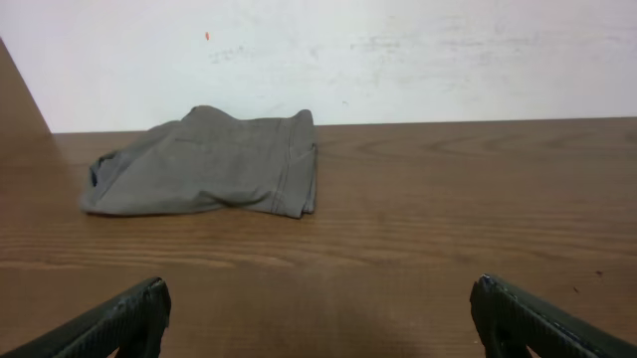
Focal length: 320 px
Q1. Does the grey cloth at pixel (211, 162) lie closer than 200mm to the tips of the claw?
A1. no

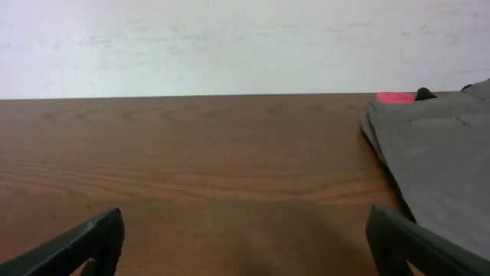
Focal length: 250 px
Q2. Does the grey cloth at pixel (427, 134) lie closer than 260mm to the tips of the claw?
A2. no

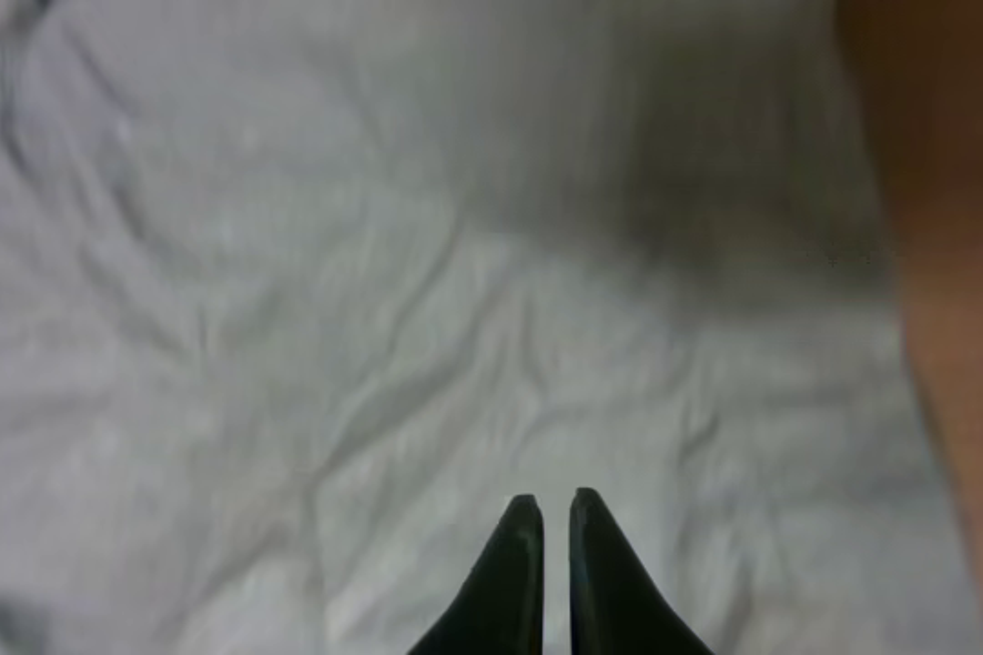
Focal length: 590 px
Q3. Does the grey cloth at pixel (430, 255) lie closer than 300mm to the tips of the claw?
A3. yes

